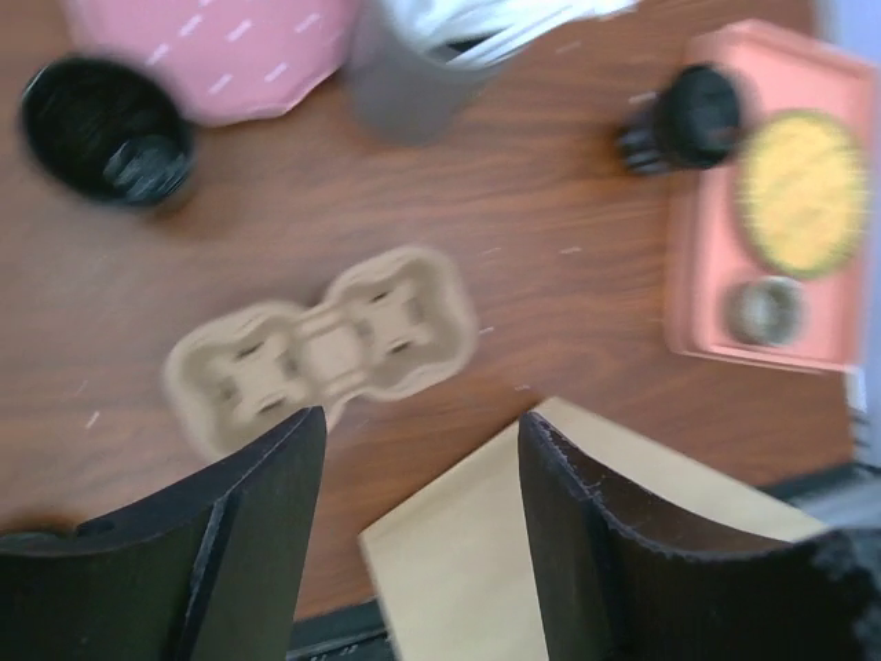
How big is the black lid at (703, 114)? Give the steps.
Actual span ≈ 7.4 cm
Opposite edges: (674, 154), (729, 80)
Apparent span = √((729 − 674)² + (154 − 80)²) = 92 px
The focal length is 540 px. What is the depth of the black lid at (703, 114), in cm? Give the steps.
Depth = focal length × actual span / apparent span = 540 × 7.4 / 92 = 43.4 cm
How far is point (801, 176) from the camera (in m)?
0.574
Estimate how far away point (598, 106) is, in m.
0.526
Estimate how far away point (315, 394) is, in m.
0.394
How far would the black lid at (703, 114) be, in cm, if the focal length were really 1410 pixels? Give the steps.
Depth = focal length × actual span / apparent span = 1410 × 7.4 / 92 = 113.4 cm
